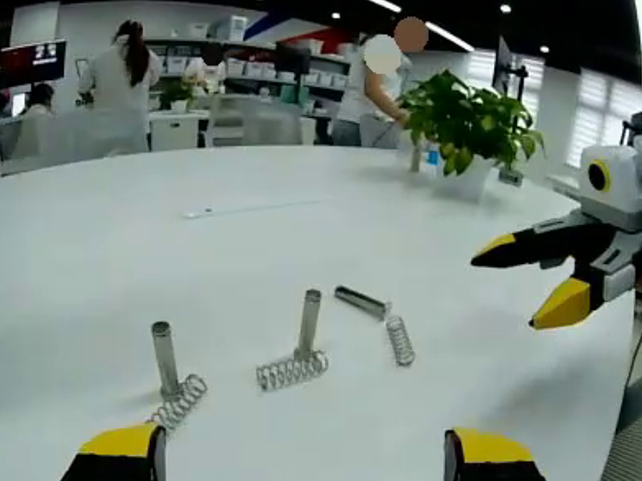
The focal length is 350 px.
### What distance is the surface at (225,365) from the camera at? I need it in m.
Close to 0.239 m.

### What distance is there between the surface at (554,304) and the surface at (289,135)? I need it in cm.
Roughly 251.8 cm.

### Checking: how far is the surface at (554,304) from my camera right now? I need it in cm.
The depth is 19.4 cm.

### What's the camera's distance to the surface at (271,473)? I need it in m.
Close to 0.162 m.

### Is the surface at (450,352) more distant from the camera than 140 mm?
yes

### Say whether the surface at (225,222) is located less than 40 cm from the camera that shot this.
no

